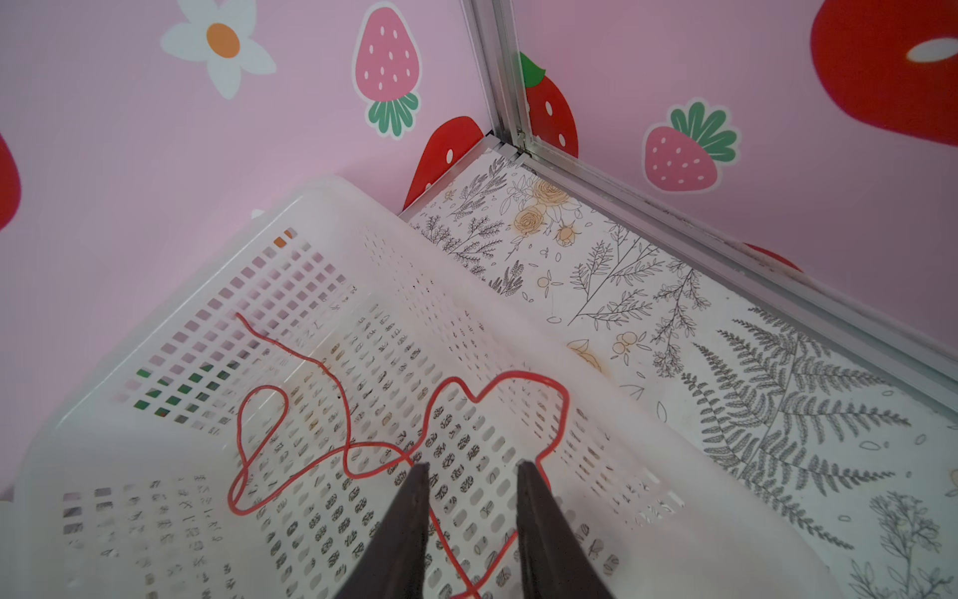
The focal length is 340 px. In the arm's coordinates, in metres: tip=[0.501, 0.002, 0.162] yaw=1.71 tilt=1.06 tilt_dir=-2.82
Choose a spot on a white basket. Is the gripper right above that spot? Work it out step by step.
White basket: pixel (337, 281)
Going straight down, the gripper lands at: (541, 500)
Gap right in the picture ≈ -0.154 m
Gap up in the picture ≈ 0.159 m
Picture right, in the arm's axes = (cos(yaw), sin(yaw)) = (cos(1.71), sin(1.71)) = (-0.139, 0.990)
Picture up, in the arm's axes = (-sin(yaw), cos(yaw)) = (-0.990, -0.139)
Move = gap right × picture right + gap up × picture up = -0.154 × (-0.139, 0.990) + 0.159 × (-0.990, -0.139) = (-0.136, -0.175) m
New position = tip + move = (0.501, 0.002) + (-0.136, -0.175) = (0.365, -0.173) m
Length of the move = √((-0.136)² + (-0.175)²) = 0.222 m
Lined up (within 0.02 m)? 0.222 ≥ 0.02, so no
